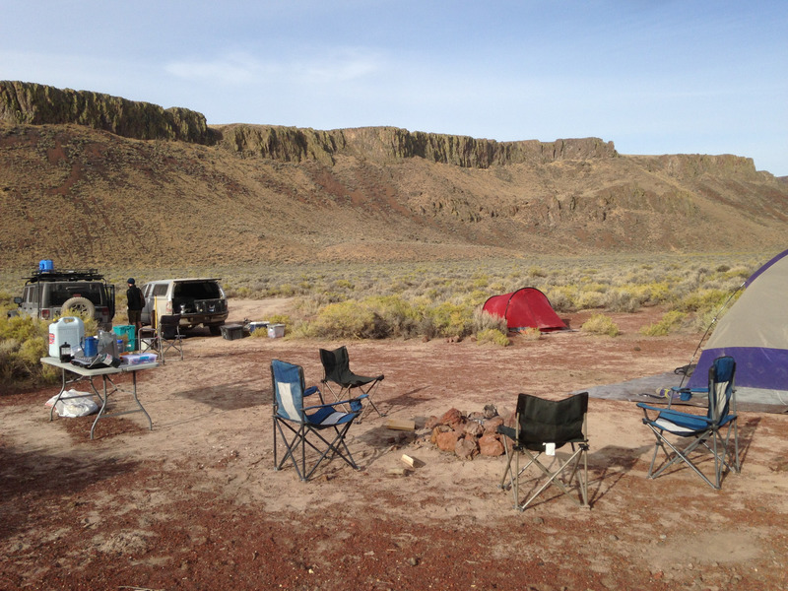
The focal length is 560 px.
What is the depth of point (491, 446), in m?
5.719
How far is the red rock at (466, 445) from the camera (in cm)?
566.8
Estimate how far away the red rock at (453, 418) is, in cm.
618.4
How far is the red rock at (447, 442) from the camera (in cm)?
585.2
